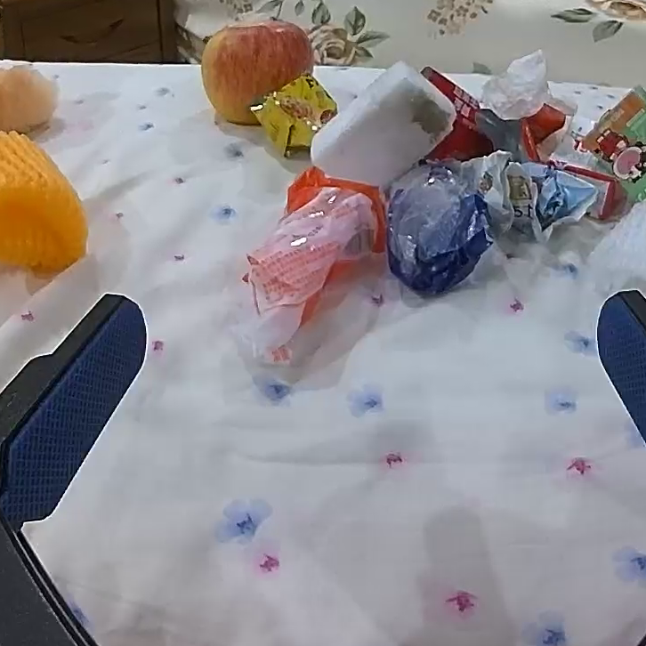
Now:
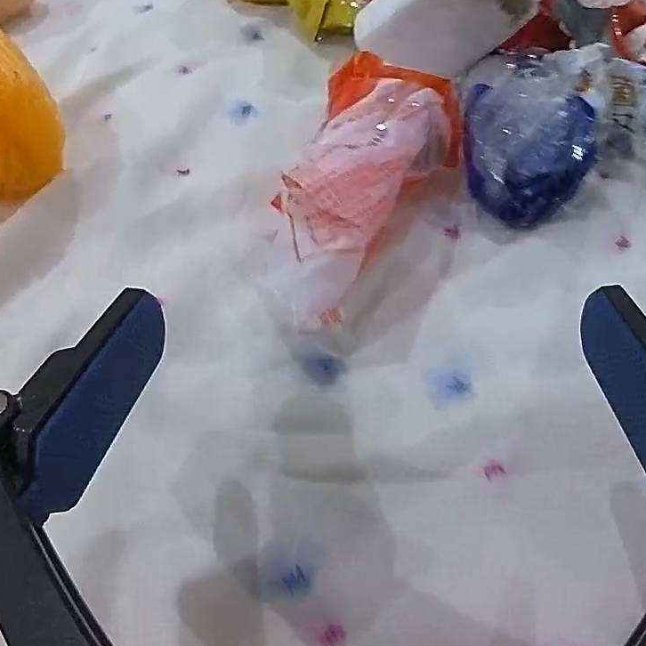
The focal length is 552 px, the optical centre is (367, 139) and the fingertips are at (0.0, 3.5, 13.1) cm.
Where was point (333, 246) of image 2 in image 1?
[280, 303]
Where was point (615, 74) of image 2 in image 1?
[511, 175]
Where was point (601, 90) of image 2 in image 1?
[500, 188]
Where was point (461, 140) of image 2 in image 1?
[385, 232]
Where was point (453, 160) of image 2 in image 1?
[379, 247]
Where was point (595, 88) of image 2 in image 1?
[495, 187]
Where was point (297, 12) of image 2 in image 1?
[269, 133]
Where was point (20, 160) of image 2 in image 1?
[54, 245]
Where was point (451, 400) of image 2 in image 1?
[366, 412]
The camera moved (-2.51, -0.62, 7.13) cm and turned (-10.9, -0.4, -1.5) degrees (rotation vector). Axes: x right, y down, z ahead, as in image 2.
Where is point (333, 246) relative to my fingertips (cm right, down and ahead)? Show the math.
In image 1: (280, 303)
Lens distortion: too large to triangulate
Estimated depth: about 15.5 cm
Right of the camera = (x - centre x) * depth / focal length = (333 - 367) * 15.5 / 552 = -1.0 cm
Down from the camera = (y - centre y) * depth / focal length = (246 - 139) * 15.5 / 552 = 3.0 cm
Offset = (right, down, depth) - fingertips = (-1.0, 3.0, 15.5) - (0.0, 3.5, 13.1) = (-1.0, -0.5, 2.4) cm
Between the fingers? no
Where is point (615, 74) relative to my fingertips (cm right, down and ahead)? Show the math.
In image 1: (511, 175)
Lens distortion: too large to triangulate
Estimated depth: about 21.4 cm
Right of the camera: about 10.4 cm
Down from the camera: about -2.7 cm
Offset = (right, down, depth) - fingertips = (10.4, -2.7, 21.4) - (0.0, 3.5, 13.1) = (10.4, -6.2, 8.3) cm
Between the fingers? no
